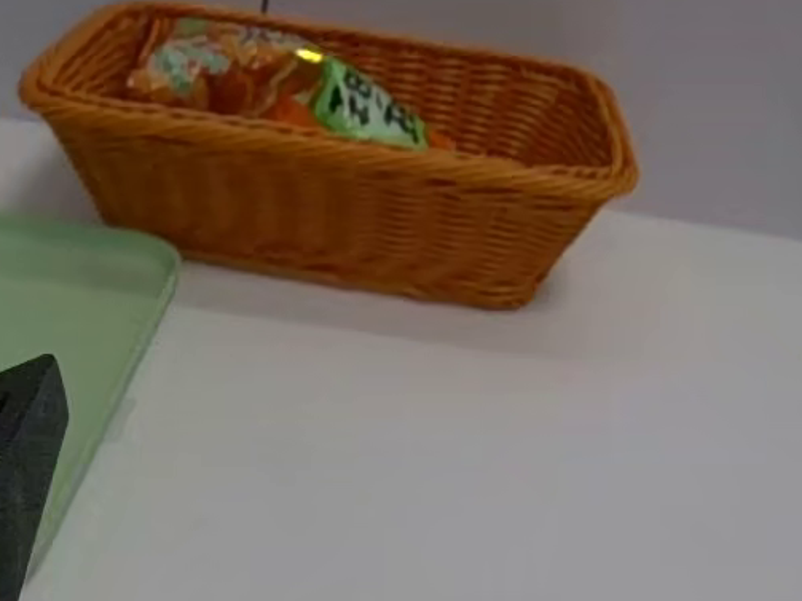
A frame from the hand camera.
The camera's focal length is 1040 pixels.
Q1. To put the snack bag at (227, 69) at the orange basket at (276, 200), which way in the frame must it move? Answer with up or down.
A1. down

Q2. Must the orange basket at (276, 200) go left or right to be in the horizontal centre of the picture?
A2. right

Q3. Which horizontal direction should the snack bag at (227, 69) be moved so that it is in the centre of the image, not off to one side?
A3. right

